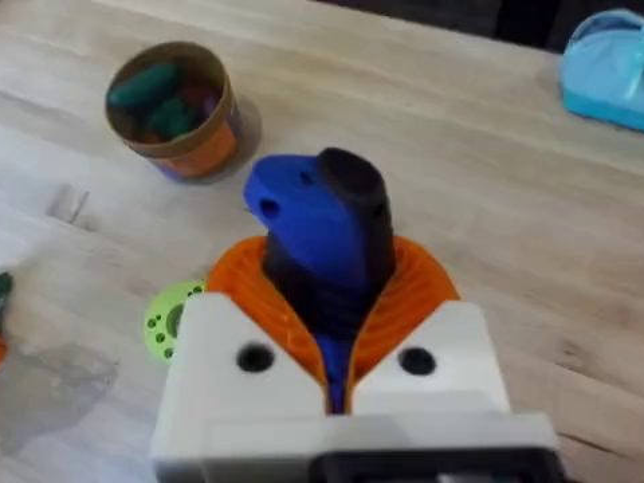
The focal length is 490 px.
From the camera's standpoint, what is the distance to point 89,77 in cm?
73.4

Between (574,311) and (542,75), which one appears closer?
(574,311)

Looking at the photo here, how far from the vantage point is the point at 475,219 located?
1.925 feet

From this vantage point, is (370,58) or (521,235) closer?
(521,235)

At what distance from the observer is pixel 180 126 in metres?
0.592

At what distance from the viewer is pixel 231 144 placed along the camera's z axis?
24.59 inches

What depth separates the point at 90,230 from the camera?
2.070 feet

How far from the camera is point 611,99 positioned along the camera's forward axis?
571 millimetres

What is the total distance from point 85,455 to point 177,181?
33.4cm

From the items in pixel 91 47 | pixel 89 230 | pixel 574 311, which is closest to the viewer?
pixel 574 311

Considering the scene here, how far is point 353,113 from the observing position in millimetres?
667

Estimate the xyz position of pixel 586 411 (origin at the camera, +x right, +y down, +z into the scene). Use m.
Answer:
(0.263, 0.169, 0.489)

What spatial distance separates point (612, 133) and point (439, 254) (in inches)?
10.73

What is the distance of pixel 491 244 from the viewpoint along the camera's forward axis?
0.572 metres

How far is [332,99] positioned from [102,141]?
324mm

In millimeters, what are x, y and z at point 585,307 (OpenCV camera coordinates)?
(285, 72, 531)

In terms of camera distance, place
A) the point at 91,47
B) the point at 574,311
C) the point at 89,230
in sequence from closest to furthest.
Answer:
the point at 574,311, the point at 89,230, the point at 91,47

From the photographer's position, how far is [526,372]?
510mm

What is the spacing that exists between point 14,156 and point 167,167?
0.887 ft

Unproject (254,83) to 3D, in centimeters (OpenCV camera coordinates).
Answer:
(-9.7, -22.7, 70.3)

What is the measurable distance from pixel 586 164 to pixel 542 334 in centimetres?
23.0

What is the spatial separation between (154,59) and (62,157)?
21.6cm

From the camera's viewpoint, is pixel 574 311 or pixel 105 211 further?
pixel 105 211
